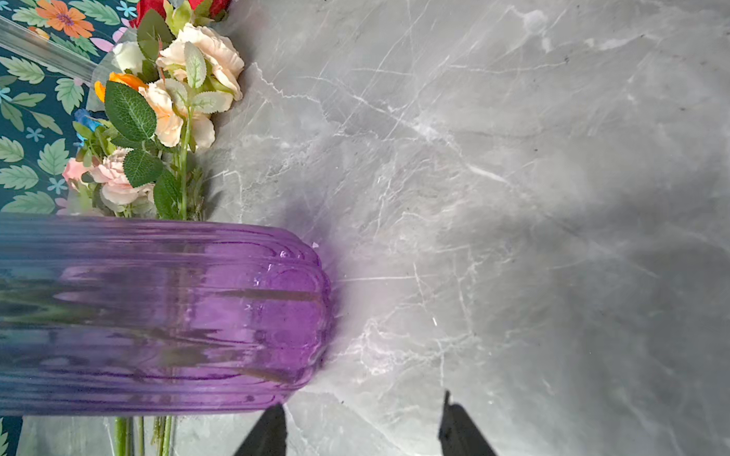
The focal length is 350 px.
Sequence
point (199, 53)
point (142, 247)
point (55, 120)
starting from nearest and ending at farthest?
point (142, 247) < point (199, 53) < point (55, 120)

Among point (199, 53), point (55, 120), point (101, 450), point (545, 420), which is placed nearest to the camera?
point (545, 420)

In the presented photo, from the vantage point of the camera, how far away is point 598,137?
15.3 cm

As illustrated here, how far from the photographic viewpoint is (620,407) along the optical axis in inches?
5.20

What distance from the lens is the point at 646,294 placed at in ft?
0.44

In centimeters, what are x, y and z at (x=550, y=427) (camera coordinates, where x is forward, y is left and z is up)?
(14.3, -7.5, -7.6)

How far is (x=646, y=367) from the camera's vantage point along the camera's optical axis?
0.13 meters

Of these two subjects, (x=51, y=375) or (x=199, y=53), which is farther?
(x=199, y=53)

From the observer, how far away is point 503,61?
0.19 metres

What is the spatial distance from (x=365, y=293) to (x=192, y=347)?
3.77 inches

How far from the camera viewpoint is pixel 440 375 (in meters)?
0.17

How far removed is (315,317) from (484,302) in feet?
0.30

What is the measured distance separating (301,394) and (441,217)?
138mm

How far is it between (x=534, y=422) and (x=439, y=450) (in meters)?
0.05

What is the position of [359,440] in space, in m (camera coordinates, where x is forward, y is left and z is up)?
(0.193, 0.003, -0.109)

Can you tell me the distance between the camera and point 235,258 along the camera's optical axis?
18.7cm

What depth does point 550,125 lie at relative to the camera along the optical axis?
0.544ft

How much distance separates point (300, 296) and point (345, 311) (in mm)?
33

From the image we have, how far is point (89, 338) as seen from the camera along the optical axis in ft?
0.52

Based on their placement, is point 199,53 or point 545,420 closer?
point 545,420

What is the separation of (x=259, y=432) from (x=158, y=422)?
0.31 m

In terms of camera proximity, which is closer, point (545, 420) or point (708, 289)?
point (708, 289)

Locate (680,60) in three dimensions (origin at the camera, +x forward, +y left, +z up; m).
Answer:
(0.141, -0.126, 0.063)
